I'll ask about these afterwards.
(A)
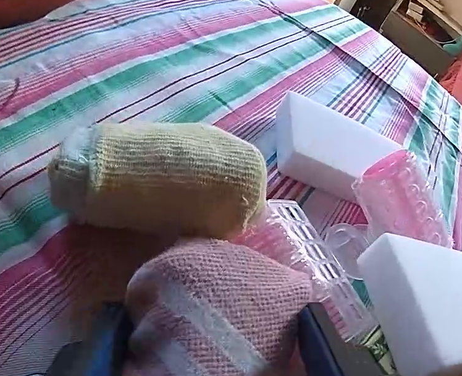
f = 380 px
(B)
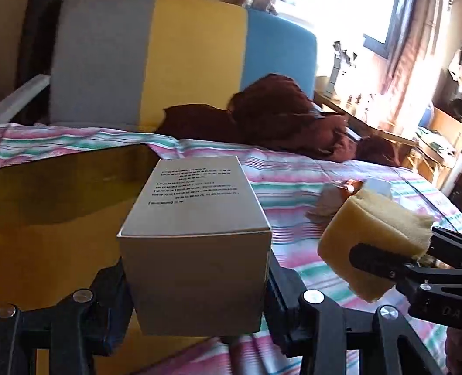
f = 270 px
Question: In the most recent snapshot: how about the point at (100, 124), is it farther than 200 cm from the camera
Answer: No.

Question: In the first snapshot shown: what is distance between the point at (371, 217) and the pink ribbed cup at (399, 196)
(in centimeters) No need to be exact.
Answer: 2

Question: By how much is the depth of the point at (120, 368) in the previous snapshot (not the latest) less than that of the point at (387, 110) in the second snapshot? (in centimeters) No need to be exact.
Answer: 149

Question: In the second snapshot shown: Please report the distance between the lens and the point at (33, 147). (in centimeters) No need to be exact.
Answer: 37

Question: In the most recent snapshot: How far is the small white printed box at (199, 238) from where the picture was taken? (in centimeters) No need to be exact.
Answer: 8

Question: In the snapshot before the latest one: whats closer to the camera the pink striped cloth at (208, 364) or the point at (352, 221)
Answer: pink striped cloth at (208, 364)

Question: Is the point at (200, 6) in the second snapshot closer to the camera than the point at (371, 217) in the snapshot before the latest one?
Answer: No.

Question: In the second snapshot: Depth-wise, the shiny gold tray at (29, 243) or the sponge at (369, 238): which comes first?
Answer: sponge

